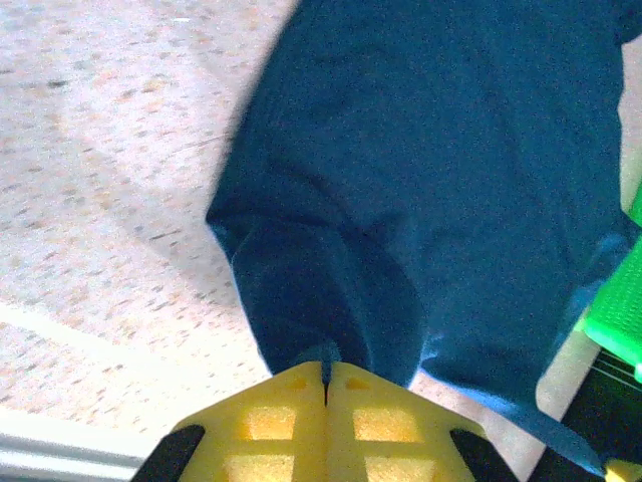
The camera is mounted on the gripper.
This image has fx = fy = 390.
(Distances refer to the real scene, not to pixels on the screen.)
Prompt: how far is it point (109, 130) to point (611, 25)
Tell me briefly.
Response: distance from point (109, 130) to point (611, 25) is roughly 0.483 m

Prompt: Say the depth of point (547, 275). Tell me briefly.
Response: Measured from the camera, point (547, 275) is 0.440 m away.

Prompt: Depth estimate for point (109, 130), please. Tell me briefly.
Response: The z-distance from the camera to point (109, 130) is 0.171 m.

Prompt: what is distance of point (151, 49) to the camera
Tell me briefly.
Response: Point (151, 49) lies at roughly 0.172 m from the camera.

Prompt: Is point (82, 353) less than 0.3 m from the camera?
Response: Yes.

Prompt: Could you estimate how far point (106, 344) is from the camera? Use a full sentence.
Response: The distance between the camera and point (106, 344) comes out to 0.197 m.

